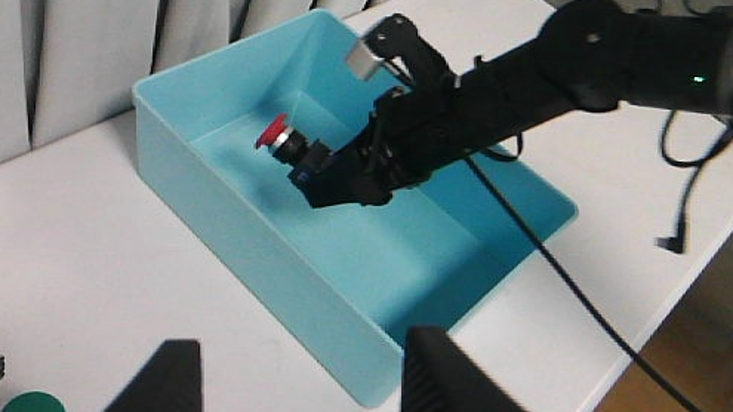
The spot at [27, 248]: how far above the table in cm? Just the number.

0.0

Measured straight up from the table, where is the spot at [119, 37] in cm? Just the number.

10.5

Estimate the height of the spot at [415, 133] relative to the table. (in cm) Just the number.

18.4

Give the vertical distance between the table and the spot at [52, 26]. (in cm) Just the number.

14.1

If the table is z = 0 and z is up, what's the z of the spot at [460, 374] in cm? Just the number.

42.8

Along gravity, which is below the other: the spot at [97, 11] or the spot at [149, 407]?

spot at [97, 11]

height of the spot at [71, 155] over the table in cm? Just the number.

0.0

